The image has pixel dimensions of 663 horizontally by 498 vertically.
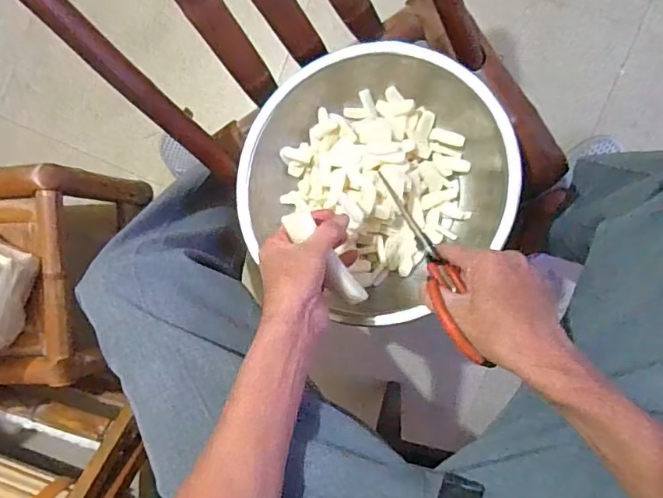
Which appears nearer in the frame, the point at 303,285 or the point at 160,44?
the point at 303,285

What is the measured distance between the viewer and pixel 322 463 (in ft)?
1.54

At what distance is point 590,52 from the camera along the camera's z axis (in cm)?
91.7

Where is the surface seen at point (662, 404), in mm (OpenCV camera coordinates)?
(256, 120, 394)

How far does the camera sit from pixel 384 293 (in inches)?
27.84

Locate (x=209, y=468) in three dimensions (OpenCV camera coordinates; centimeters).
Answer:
(-9.7, 17.5, 40.7)

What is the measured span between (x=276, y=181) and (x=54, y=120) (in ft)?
2.29

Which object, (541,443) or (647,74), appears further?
(647,74)

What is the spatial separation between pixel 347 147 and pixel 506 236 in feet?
0.76

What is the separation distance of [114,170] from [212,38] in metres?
0.60

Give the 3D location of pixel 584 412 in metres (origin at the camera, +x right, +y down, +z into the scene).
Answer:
(0.181, 0.117, 0.364)

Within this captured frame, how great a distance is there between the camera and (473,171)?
657mm

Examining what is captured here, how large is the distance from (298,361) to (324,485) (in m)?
0.12

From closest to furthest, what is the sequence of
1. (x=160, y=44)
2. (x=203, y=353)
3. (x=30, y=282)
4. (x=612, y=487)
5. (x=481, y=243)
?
(x=612, y=487) < (x=203, y=353) < (x=481, y=243) < (x=30, y=282) < (x=160, y=44)

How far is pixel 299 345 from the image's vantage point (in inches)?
18.02

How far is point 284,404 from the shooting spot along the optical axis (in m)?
0.44

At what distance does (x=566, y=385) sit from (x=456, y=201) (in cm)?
33.9

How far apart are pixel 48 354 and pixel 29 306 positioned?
0.293ft

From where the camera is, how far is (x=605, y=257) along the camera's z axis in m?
0.47

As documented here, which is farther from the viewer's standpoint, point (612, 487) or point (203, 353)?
point (203, 353)

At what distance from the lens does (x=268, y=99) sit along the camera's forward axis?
66.6cm

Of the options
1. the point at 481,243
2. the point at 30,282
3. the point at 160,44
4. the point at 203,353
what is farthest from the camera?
the point at 160,44

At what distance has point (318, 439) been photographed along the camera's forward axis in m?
0.48
